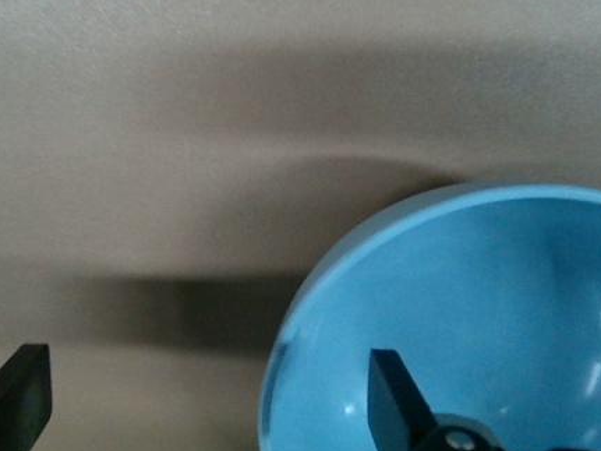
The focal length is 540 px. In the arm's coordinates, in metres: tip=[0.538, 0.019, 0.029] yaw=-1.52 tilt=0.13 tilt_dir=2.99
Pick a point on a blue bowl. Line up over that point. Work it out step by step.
Blue bowl: pixel (519, 321)
Where the gripper would land: (218, 320)
Gap right in the picture: about 0.107 m
Gap up in the picture: about 0.003 m
Picture right, in the arm's axes = (cos(yaw), sin(yaw)) = (cos(-1.52), sin(-1.52)) = (0.051, -0.999)
Picture up, in the arm's axes = (-sin(yaw), cos(yaw)) = (0.999, 0.051)
Move = gap right * picture right + gap up * picture up = 0.107 * (0.051, -0.999) + 0.003 * (0.999, 0.051) = (0.008, -0.107) m
Goal = tip + move = (0.538, 0.019) + (0.008, -0.107) = (0.546, -0.088) m
Distance to move = sqrt(0.008^2 + (-0.107)^2) = 0.107 m
Lined up before the move (within 0.02 m)? 0.107 >= 0.02, so no
